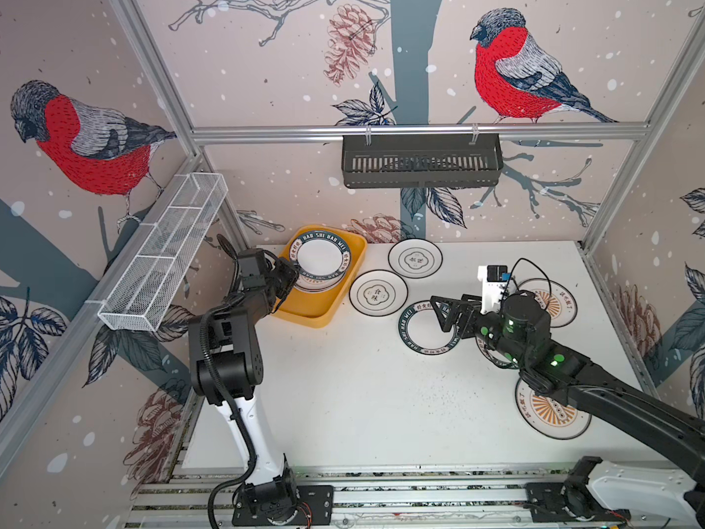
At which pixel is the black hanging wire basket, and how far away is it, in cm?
(476, 160), 95.4 cm
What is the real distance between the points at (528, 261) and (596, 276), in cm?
79.2
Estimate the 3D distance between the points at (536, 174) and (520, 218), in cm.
17.0
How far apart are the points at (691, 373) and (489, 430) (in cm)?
48.1
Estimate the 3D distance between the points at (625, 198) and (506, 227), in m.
0.351
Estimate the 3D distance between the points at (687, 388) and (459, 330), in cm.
60.9
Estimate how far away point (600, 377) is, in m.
0.540
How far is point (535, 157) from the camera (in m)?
1.031
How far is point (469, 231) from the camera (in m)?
1.229
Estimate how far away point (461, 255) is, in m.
1.207
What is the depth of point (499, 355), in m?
0.639
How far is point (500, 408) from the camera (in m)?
0.874
